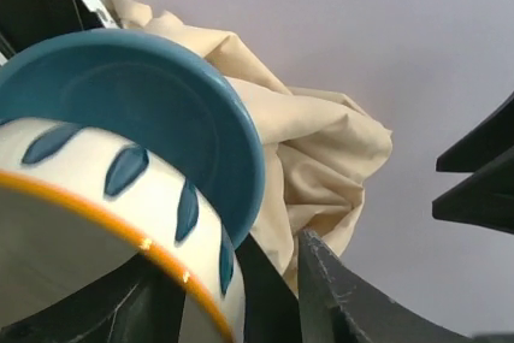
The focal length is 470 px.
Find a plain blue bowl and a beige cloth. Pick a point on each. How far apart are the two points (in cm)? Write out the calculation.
Plain blue bowl: at (130, 83), depth ≈ 18.2 cm
Beige cloth: at (323, 143), depth ≈ 43.2 cm
Difference across the image ≈ 10.5 cm
Depth difference = 43.2 - 18.2 = 25.0 cm
Straight-line distance = √(difference across the image² + depth difference²) = √(10.5² + 25.0²) = 27.1 cm
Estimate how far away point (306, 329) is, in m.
0.12
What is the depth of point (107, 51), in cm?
16.8
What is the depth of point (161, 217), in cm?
10.6
